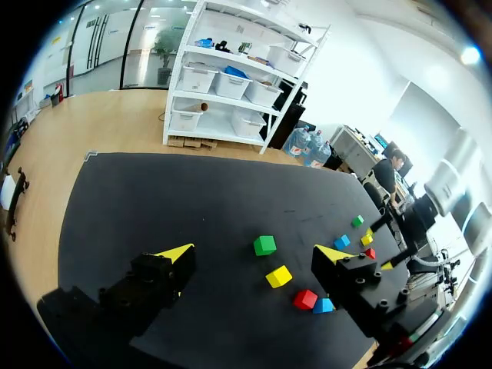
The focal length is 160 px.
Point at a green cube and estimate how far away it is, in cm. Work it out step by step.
Pixel: (265, 246)
Endpoints: (254, 247), (274, 243)
Size in pixels = sqrt((274 - 254)^2 + (247 - 243)^2) = 20 px
Physical size ≈ 3.8 cm
Depth = focal length * physical size / size in pixels = 160 * 3.8 / 20 = 30.4 cm
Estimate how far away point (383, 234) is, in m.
0.553
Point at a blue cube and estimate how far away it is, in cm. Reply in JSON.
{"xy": [324, 305], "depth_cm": 23.1}
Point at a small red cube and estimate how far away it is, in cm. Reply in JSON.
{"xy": [304, 300], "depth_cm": 23.1}
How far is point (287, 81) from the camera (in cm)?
154.0
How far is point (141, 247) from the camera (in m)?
0.211
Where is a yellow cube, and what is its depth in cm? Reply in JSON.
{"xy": [279, 277], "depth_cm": 24.9}
